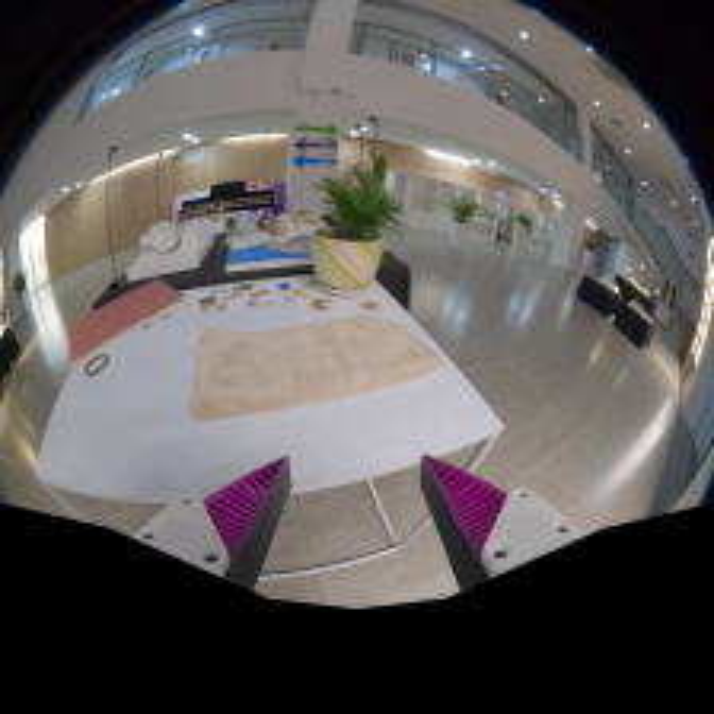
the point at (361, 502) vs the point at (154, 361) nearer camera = point at (154, 361)
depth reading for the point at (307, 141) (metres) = 2.7
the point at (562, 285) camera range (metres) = 4.2
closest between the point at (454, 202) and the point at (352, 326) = point at (352, 326)
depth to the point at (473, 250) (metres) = 4.9
